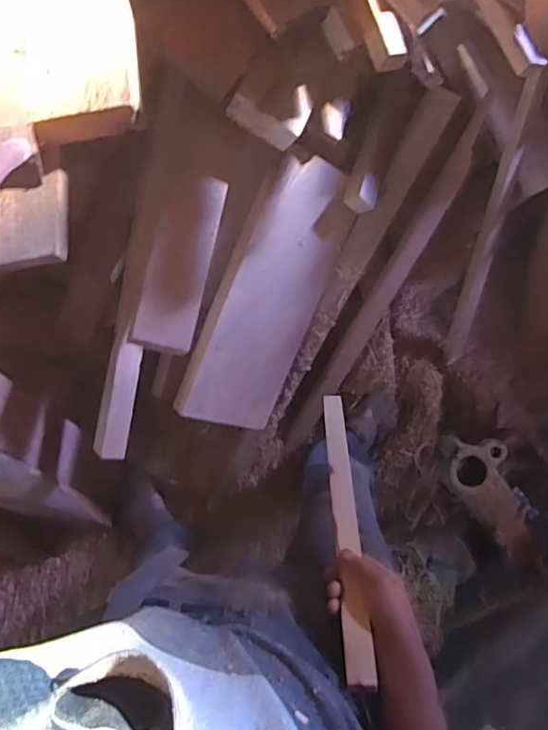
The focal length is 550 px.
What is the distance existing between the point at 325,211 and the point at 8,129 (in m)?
0.591

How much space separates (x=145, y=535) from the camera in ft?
4.355

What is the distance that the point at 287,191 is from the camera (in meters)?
0.973

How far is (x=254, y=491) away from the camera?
1.302 metres

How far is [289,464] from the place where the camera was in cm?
129.3

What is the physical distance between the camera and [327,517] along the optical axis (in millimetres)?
758

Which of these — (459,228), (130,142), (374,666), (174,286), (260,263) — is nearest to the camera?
(374,666)

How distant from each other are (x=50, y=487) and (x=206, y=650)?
78.8 cm

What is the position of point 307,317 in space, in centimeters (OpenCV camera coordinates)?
(6.7, -9.6, 110.5)

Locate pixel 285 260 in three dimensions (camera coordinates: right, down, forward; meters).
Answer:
(0.022, -0.198, 1.032)

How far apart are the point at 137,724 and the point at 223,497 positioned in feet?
3.266

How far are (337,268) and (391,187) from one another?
0.181 meters

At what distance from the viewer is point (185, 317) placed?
0.835m

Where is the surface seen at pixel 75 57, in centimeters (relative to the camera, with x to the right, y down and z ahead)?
(-25.7, -39.7, 69.0)

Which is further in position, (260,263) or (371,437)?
(371,437)

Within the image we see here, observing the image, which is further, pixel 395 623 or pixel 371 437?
pixel 371 437

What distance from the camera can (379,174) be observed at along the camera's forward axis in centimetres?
104.0

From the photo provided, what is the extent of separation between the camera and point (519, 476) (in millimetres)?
1173

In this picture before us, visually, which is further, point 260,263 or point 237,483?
point 237,483

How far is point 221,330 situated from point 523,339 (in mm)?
812

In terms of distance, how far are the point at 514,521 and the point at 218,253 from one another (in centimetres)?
69.8

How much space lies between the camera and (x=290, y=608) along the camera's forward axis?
676 mm

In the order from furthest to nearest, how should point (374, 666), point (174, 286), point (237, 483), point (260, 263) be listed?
point (237, 483), point (260, 263), point (174, 286), point (374, 666)
